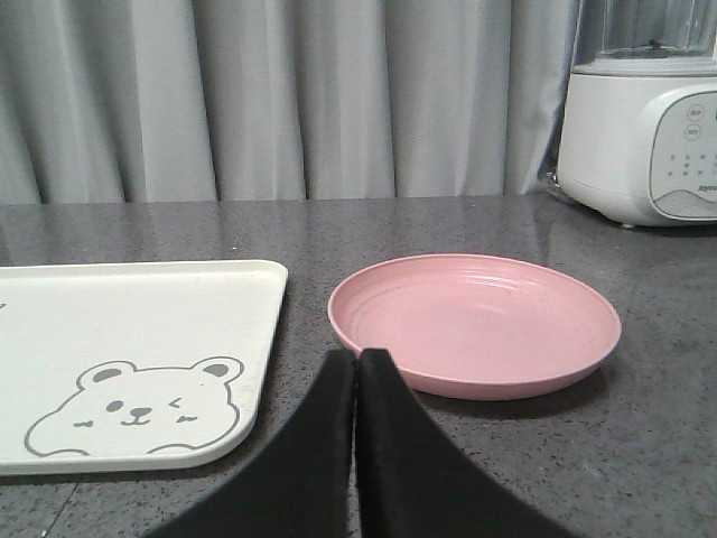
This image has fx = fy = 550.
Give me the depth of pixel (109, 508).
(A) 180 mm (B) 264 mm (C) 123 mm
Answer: (B)
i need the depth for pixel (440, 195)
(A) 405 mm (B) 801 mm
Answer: (B)
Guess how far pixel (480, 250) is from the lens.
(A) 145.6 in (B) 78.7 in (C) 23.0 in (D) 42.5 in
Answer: (C)
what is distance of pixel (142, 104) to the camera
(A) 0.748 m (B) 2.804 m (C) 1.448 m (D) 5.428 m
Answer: (A)
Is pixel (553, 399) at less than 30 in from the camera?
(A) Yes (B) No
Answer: (A)
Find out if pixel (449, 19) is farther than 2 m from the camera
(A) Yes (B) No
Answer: (B)
